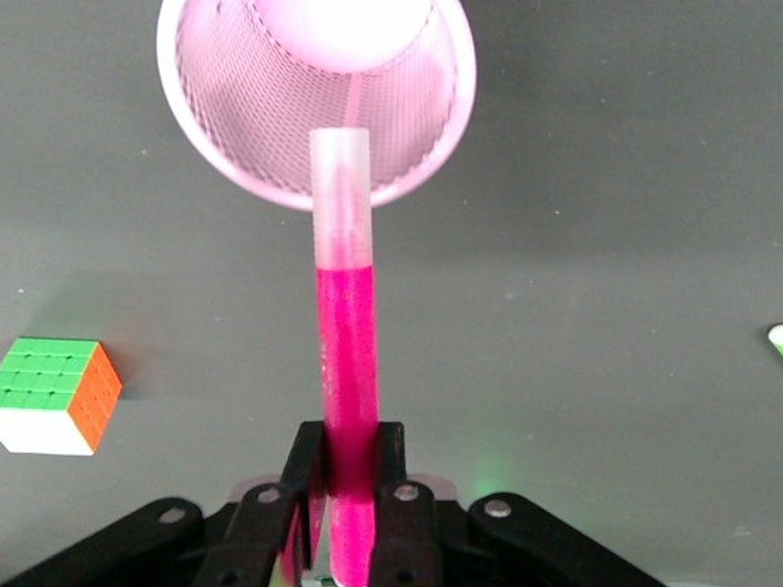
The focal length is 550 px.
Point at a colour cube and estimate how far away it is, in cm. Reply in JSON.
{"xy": [48, 399], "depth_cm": 35.9}
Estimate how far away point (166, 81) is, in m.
0.151
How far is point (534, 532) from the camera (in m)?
0.102
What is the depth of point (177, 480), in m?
0.548
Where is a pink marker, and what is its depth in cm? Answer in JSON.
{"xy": [341, 150], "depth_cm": 13.0}
